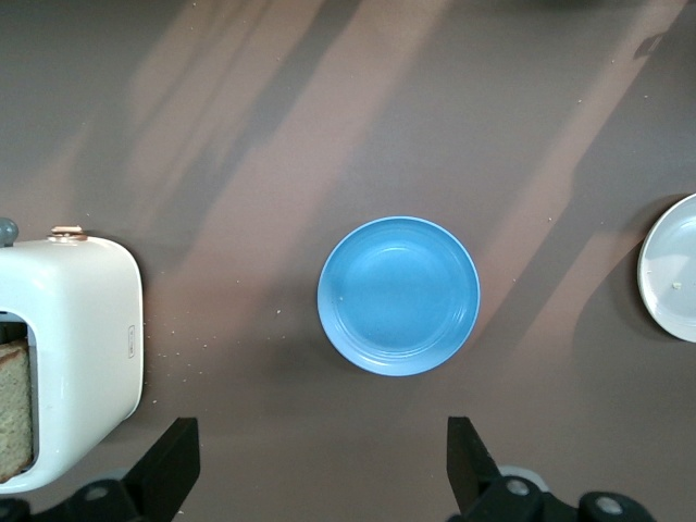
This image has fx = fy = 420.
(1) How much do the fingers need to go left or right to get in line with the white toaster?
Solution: 24.4 centimetres to the left.
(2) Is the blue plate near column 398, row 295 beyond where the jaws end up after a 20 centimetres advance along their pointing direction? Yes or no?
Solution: Yes.
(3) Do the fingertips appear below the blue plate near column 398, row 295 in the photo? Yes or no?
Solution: Yes.
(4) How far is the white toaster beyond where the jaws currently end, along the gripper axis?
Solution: 20.4 centimetres.
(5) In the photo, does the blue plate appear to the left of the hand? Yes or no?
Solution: No.
